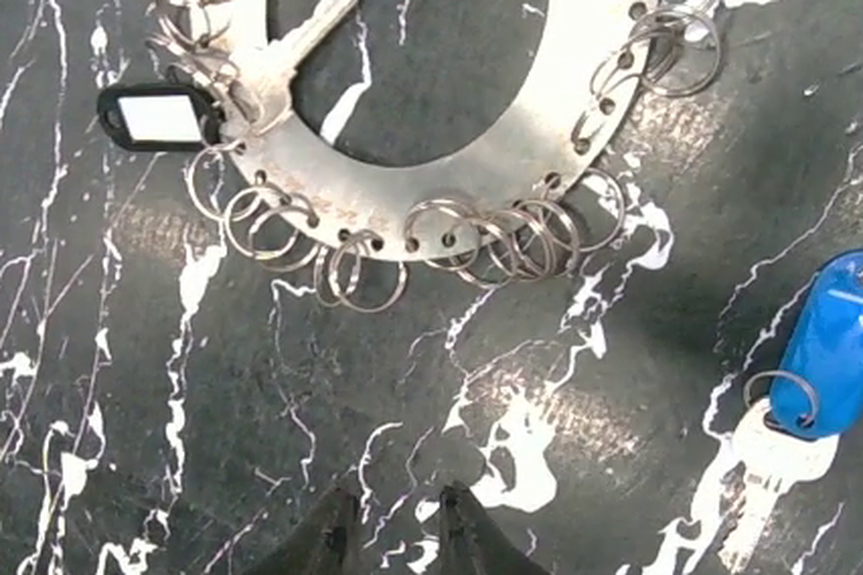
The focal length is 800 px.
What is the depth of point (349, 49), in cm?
23.0
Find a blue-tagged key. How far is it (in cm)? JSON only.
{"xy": [821, 377], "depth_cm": 19.8}
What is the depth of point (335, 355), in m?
0.260
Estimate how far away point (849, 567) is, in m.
0.214
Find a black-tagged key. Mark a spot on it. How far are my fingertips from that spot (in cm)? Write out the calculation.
Where the fingertips would meet: pixel (398, 500), depth ≈ 14.9 cm
Black-tagged key: pixel (150, 112), depth ≈ 25.5 cm
Forward = object depth − fingertip depth = 25.5 − 14.9 = 10.6 cm
Right of the fingertips ≈ -8.1 cm
Down from the fingertips ≈ -11.1 cm
Straight-line distance = √(forward² + right² + down²) = √(10.6² + (-8.1)² + (-11.1)²) = 17.4 cm
